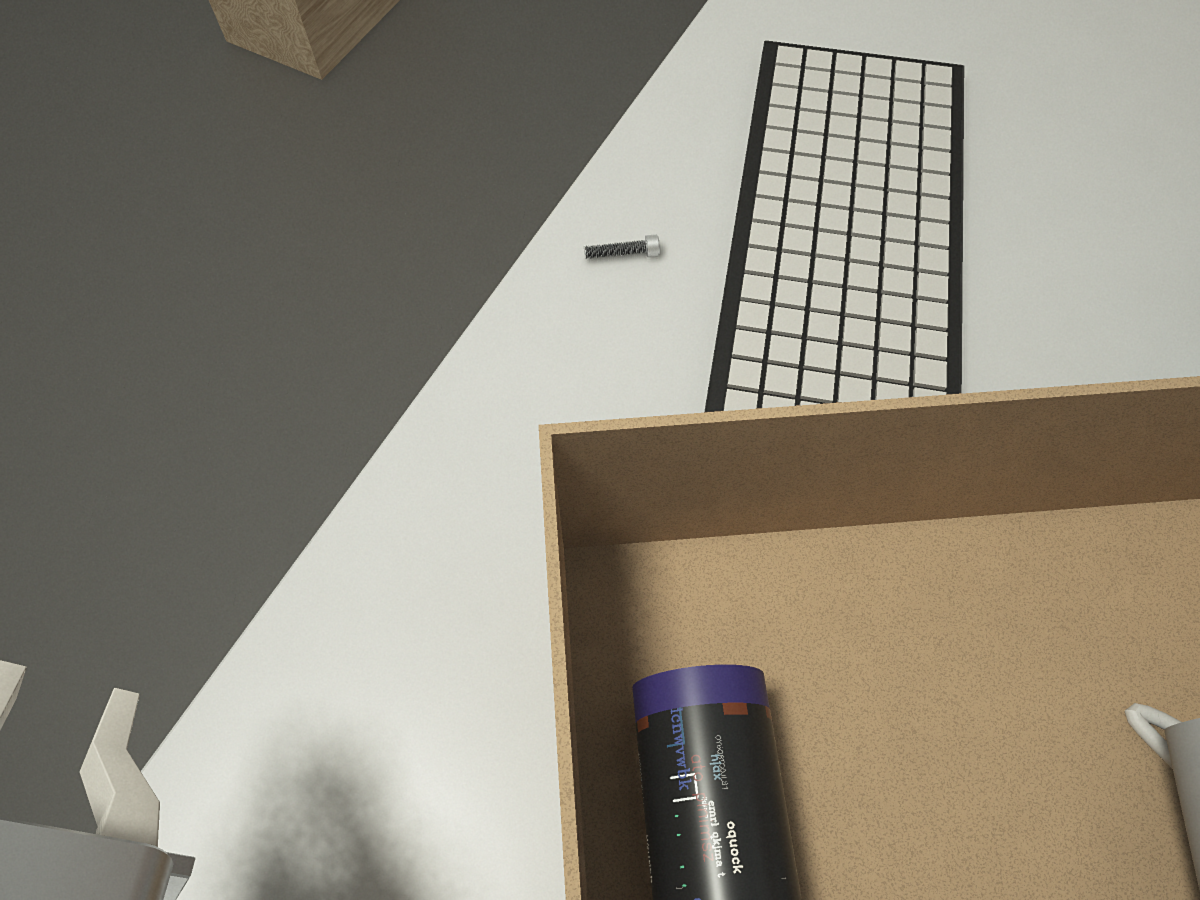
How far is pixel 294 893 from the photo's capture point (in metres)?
0.370

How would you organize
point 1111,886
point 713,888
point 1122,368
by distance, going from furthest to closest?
point 1122,368
point 1111,886
point 713,888

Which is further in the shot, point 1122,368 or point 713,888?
point 1122,368

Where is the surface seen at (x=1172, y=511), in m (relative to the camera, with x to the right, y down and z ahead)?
(0.285, 0.031, 0.444)

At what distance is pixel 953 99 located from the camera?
56.3cm

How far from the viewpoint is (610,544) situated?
43.7 cm

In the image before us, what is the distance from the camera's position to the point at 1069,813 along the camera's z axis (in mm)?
380

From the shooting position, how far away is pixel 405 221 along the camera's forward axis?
5.155ft

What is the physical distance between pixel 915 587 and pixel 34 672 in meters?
1.226

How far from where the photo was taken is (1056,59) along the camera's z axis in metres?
0.600

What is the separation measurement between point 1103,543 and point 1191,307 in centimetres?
16.9

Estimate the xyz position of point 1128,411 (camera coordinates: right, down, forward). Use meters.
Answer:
(0.210, -0.015, 0.355)

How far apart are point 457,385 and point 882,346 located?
228 millimetres

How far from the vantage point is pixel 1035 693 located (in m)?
0.404

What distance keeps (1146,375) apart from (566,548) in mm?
328

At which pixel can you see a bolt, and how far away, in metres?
(625, 248), 0.516 metres

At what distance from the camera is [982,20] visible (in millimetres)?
618

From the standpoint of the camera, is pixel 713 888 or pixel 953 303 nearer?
pixel 713 888
